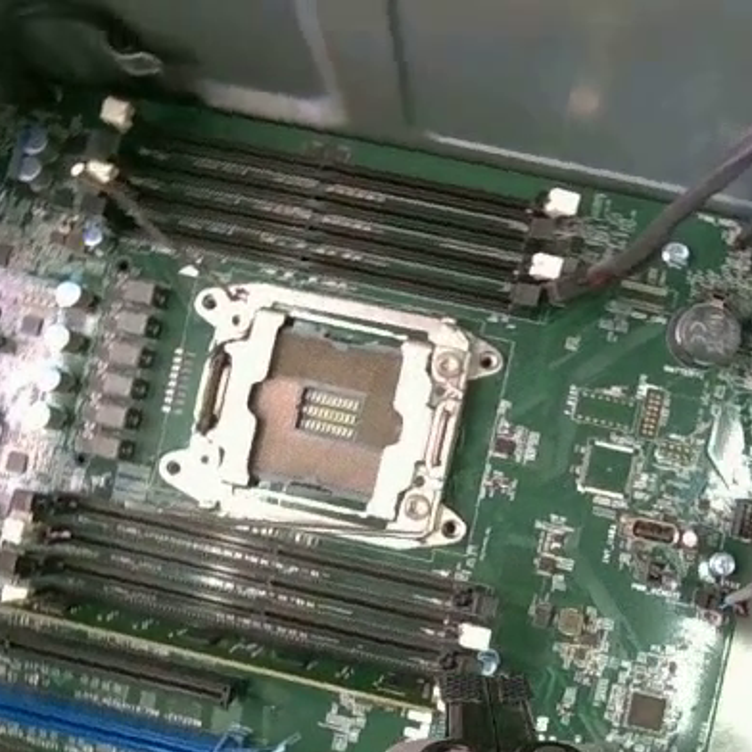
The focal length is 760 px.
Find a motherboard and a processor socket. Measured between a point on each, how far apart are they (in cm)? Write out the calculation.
Motherboard: pixel (240, 442), depth ~ 24.5 cm
Processor socket: pixel (329, 403), depth ~ 24.8 cm
Offset in the image plane ~ 3.1 cm
Depth offset = 24.8 - 24.5 = 0.3 cm
Total distance = sqrt(offset in the image plane**2 + depth offset**2) = sqrt(3.1**2 + 0.3**2) = 3.1 cm
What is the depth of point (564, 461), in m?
0.246
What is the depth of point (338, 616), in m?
0.246
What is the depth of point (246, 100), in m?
0.248
